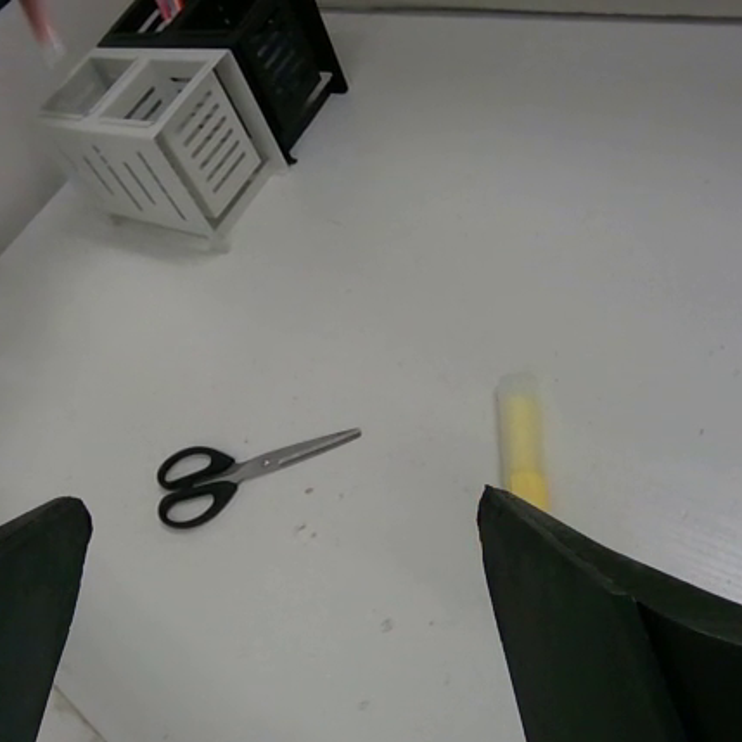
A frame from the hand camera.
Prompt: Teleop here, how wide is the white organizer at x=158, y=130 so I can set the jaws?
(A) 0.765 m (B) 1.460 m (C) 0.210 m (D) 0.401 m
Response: (C)

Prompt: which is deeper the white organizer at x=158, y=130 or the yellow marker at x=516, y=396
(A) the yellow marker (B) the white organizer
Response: (B)

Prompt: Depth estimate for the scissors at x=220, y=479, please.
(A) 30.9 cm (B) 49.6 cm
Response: (B)

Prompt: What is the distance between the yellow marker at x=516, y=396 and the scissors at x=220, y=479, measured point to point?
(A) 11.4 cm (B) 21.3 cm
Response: (B)

